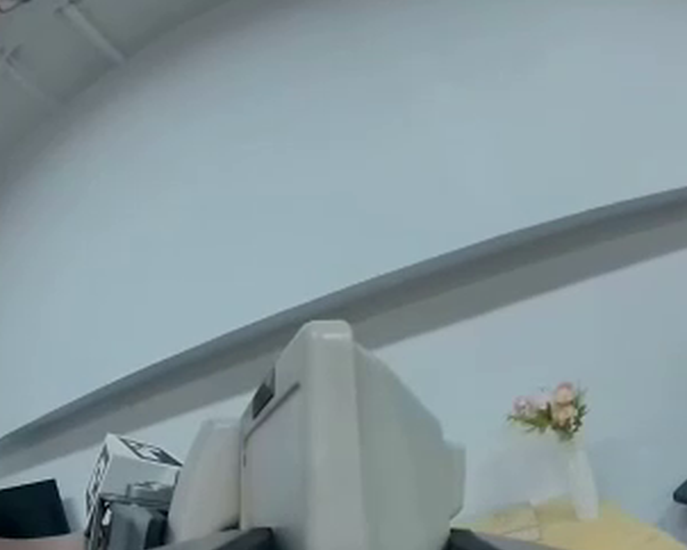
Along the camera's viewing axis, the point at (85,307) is 116.5 centimeters out.
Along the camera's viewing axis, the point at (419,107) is 107.1 centimeters out.
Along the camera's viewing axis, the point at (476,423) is 87.4 centimeters out.
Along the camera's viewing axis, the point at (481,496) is 79.5 centimeters out.
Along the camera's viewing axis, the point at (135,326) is 106.8 centimeters out.
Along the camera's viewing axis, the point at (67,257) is 128.9 centimeters out.
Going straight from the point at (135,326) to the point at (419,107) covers 115.4 centimeters.
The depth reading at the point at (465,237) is 89.4 centimeters.
